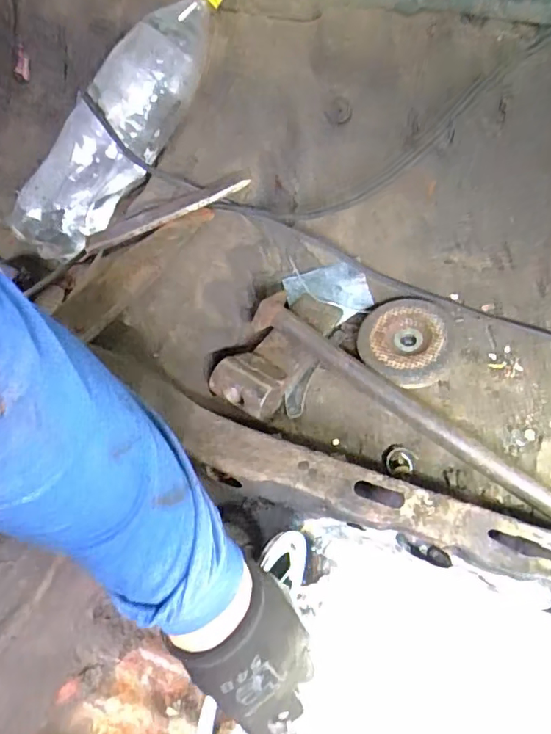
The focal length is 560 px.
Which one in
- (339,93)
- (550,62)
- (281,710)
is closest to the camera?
(281,710)

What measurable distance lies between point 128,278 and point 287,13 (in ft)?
1.122

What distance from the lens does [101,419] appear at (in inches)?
10.38

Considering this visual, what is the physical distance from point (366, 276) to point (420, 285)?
56mm

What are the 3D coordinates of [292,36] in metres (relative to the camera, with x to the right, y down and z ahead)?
(0.018, -0.354, 0.596)

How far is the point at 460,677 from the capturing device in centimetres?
47.6

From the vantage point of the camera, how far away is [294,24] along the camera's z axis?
592 mm

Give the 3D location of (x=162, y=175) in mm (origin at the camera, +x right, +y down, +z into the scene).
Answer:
(-119, -201, 587)

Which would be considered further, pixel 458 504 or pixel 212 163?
pixel 212 163

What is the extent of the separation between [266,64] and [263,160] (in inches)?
4.12

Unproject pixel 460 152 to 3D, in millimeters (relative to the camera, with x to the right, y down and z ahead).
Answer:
(188, -219, 567)

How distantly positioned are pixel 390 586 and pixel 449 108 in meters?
0.469

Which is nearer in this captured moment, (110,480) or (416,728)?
(110,480)

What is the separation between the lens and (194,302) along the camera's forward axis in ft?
1.763

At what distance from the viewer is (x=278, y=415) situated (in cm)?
54.1

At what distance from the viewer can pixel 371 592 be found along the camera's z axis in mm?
505

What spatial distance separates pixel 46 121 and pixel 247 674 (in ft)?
2.265

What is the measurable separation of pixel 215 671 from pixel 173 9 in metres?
0.628

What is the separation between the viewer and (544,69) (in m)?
0.524

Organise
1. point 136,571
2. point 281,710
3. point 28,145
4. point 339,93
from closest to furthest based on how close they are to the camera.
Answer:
point 136,571
point 281,710
point 339,93
point 28,145

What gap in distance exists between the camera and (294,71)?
60.2 centimetres

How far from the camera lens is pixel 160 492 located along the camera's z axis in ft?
1.006

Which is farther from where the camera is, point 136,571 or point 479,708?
point 479,708
